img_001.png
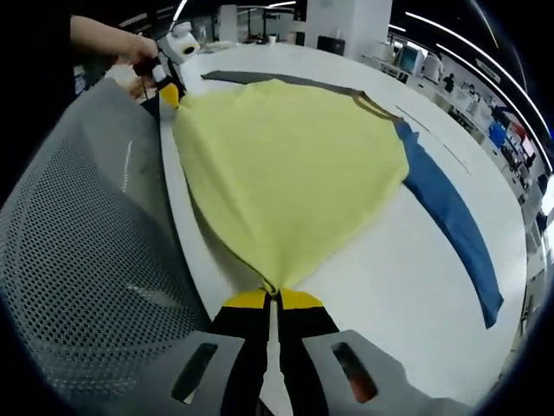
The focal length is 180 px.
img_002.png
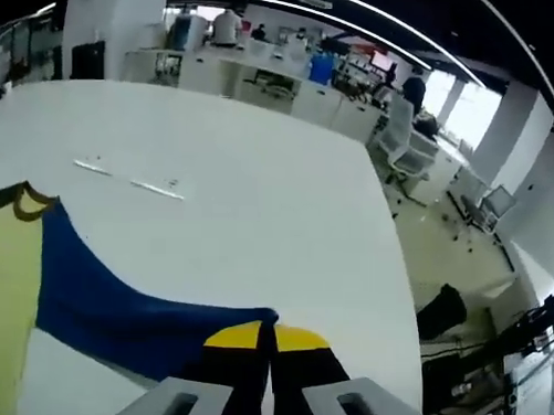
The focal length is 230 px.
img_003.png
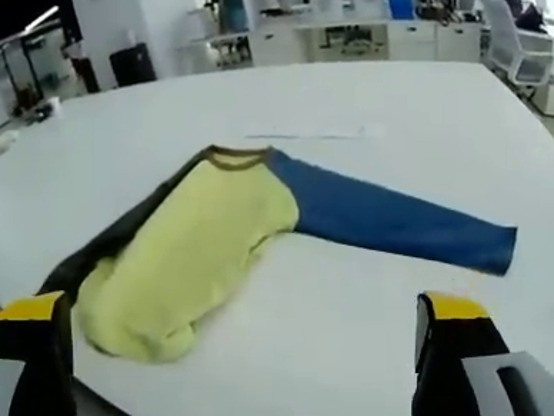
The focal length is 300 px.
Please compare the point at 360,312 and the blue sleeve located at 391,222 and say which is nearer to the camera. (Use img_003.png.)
the point at 360,312
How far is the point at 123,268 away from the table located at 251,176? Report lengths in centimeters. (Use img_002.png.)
31.1 cm
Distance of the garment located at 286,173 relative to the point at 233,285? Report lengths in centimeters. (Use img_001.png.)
12.6 cm
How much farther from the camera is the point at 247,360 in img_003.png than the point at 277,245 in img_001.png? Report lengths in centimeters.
12.9 cm
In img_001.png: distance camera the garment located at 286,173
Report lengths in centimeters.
19.8 cm
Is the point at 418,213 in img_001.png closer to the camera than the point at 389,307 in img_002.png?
yes
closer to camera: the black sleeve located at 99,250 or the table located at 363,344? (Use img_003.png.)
the table
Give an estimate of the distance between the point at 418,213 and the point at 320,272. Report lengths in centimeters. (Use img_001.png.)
15.1 cm
